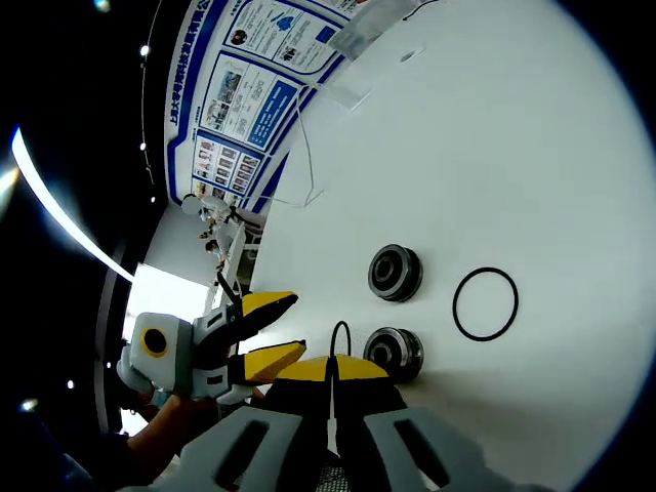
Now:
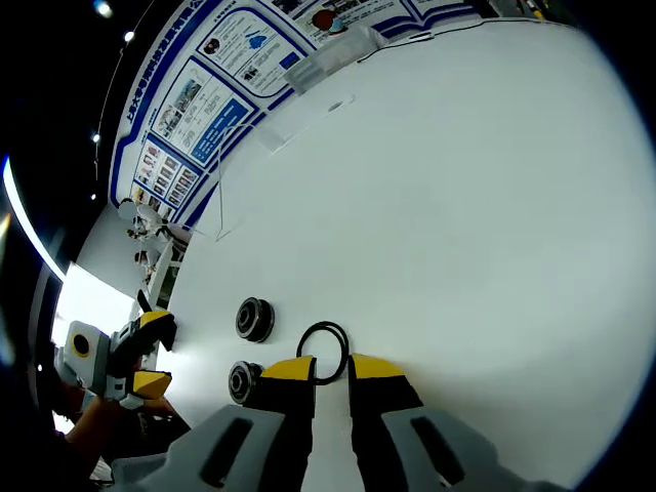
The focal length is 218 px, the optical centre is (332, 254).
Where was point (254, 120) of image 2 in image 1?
[306, 97]
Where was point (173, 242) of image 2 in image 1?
[245, 226]
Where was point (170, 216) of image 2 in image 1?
[237, 203]
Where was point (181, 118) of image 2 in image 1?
[229, 109]
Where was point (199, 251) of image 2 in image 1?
[286, 219]
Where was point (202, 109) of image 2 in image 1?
[248, 96]
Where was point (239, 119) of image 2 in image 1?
[290, 99]
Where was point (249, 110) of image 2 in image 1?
[298, 88]
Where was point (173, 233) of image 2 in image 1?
[244, 217]
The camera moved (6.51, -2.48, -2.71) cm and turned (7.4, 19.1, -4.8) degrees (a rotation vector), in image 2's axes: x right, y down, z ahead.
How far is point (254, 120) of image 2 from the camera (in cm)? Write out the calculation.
Same point in image 1: (306, 97)
Lens distortion: too large to triangulate
Estimated depth ≈ 189.5 cm
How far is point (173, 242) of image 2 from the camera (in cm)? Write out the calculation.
Same point in image 1: (245, 226)
Lens distortion: too large to triangulate
Estimated depth ≈ 173.2 cm
